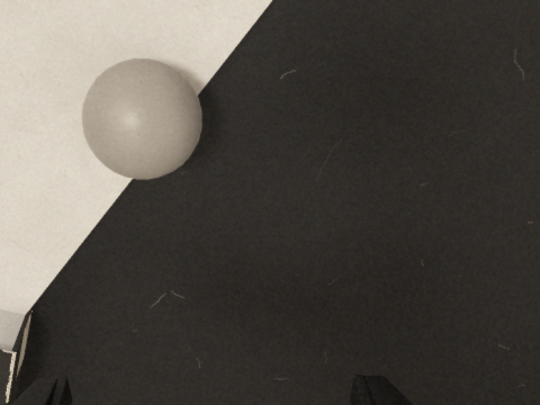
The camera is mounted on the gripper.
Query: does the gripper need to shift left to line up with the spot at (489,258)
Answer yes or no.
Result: No.
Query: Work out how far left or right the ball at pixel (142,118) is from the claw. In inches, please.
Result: Should be 0.8 inches to the left.
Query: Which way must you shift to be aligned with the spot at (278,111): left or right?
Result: Right, no doubt.
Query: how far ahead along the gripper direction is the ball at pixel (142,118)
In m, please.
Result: That'd be 0.081 meters.
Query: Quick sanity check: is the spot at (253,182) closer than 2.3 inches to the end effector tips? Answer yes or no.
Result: No.
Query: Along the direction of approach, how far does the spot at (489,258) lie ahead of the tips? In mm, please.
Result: Close to 127 millimeters.
